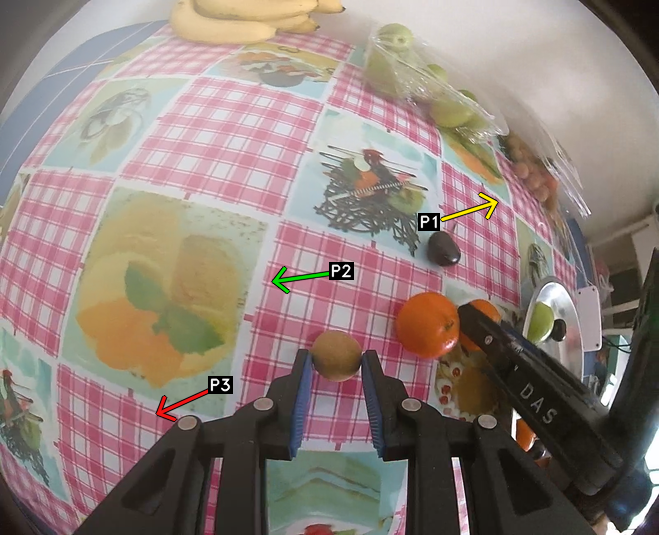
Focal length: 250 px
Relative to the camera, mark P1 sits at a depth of 24 cm.
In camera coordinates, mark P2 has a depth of 14 cm.
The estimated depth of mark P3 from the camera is 10 cm.
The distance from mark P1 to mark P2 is 26 cm.
